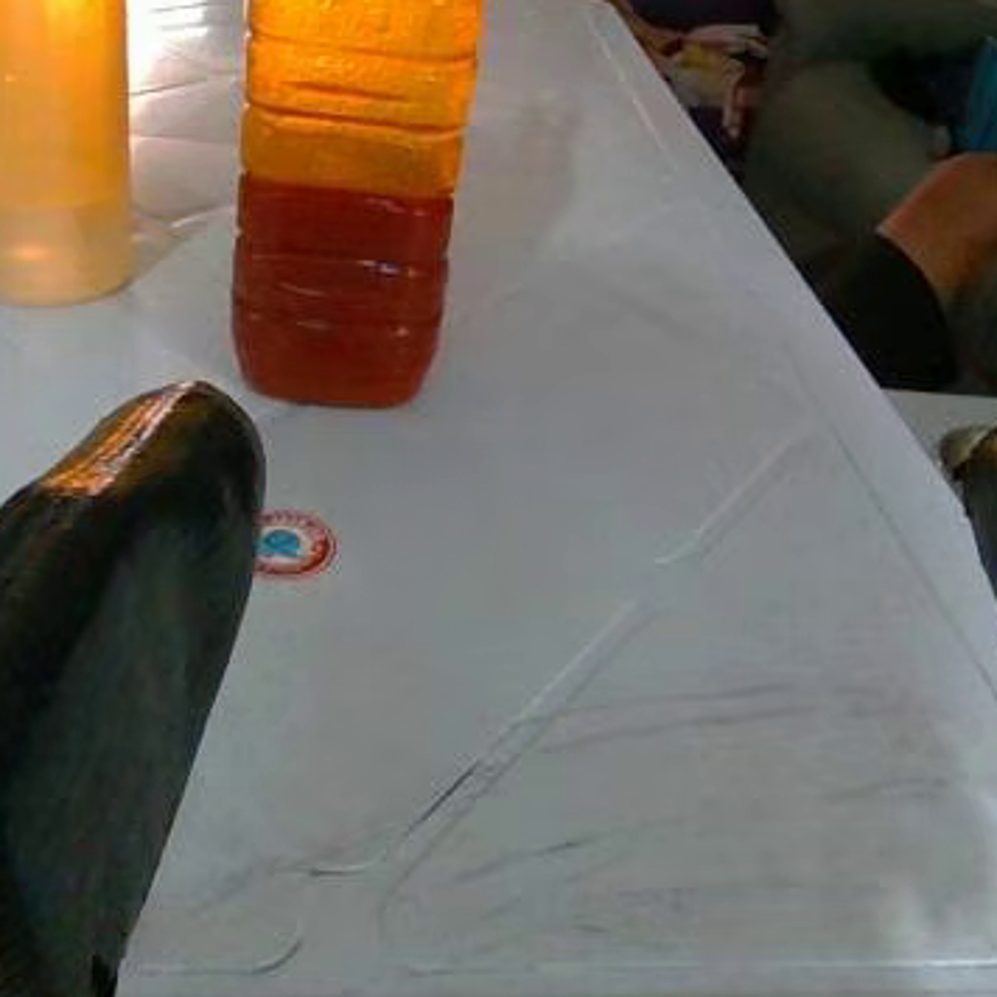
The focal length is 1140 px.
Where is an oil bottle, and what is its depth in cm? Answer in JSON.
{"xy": [359, 63], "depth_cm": 25.6}
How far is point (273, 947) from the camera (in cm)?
16.0
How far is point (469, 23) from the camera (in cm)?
25.6
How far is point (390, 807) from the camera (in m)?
0.184
